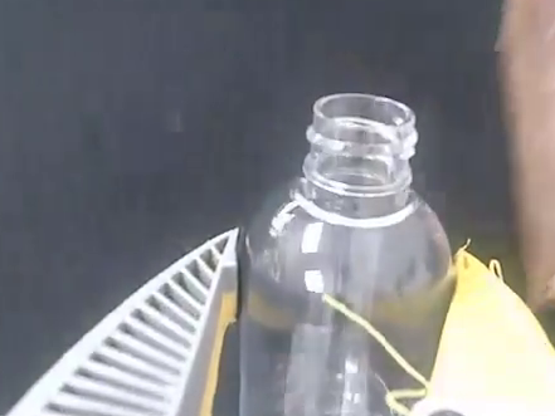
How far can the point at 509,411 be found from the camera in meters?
0.08

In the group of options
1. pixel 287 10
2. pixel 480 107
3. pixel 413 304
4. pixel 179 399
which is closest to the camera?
pixel 179 399

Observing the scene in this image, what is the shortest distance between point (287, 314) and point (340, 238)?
0.062 feet

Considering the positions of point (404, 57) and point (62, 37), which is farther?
point (62, 37)

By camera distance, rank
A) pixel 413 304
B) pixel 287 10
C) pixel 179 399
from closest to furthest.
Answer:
pixel 179 399 < pixel 413 304 < pixel 287 10

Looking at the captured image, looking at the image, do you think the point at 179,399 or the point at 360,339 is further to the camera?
the point at 360,339

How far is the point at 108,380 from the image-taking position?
9.0 centimetres

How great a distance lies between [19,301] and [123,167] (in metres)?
0.10

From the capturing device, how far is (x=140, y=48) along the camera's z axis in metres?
0.39

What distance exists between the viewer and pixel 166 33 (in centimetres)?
38.9

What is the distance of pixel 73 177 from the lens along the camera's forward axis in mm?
372

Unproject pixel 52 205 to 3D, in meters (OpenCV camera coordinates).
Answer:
(-0.141, -0.002, 0.370)

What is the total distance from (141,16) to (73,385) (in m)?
0.36

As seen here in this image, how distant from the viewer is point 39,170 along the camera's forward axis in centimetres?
38.2

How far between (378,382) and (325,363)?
11 mm

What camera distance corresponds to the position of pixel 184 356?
9.7 centimetres

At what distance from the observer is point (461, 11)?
12.96 inches

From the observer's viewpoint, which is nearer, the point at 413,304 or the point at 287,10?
the point at 413,304

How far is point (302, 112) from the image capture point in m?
0.34

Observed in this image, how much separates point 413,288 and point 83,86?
0.34 meters

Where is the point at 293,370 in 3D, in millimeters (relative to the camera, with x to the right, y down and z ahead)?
(3, 33, 119)

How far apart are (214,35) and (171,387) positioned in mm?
320

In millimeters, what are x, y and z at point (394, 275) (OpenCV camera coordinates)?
(22, 13, 110)
